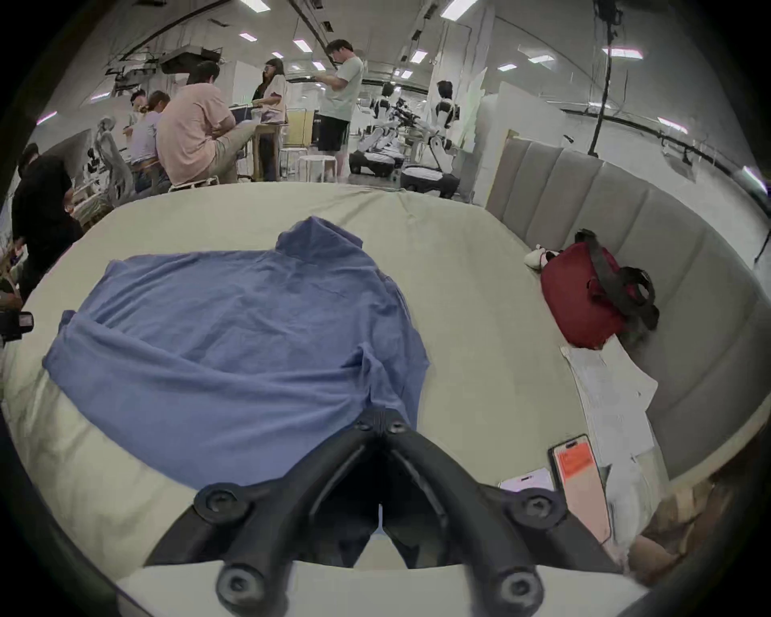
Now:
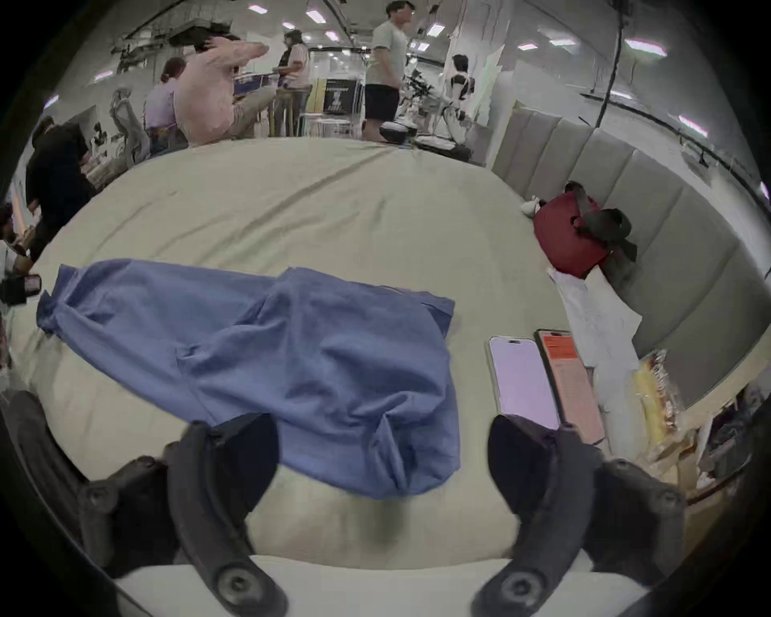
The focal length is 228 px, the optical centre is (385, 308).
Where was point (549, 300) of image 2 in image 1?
[565, 396]
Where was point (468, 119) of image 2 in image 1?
[454, 147]
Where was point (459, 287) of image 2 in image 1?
[467, 417]
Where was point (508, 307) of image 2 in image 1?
[522, 429]
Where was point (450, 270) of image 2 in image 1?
[455, 394]
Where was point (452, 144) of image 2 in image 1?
[439, 174]
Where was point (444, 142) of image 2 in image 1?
[431, 173]
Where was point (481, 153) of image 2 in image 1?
[469, 181]
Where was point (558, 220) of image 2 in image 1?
[570, 281]
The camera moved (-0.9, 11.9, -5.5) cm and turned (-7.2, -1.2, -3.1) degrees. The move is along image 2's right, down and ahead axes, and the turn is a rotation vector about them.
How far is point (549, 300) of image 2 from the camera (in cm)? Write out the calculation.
Match in image 1: (565, 396)
Lens distortion: too large to triangulate
Estimated depth ≈ 30.5 cm
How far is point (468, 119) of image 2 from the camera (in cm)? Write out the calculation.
Match in image 1: (454, 147)
Lens distortion: too large to triangulate
Estimated depth ≈ 216.2 cm
